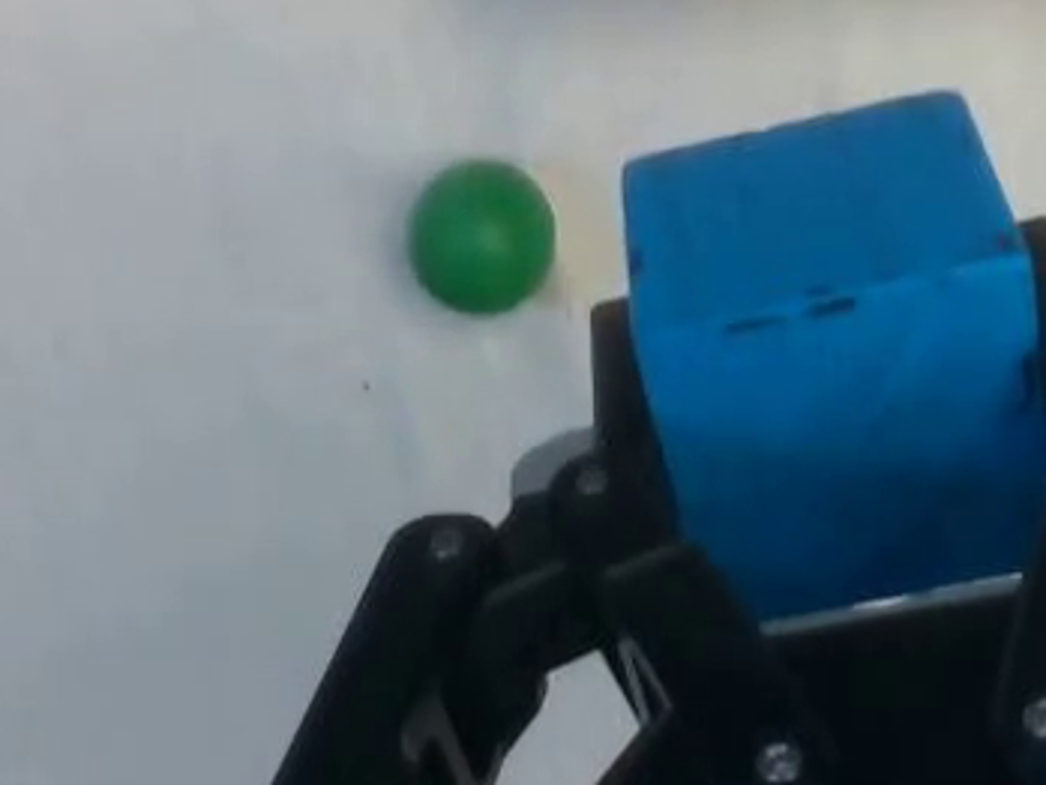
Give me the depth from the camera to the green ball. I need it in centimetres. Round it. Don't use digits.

fifty-one centimetres

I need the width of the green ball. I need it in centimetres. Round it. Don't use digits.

four centimetres

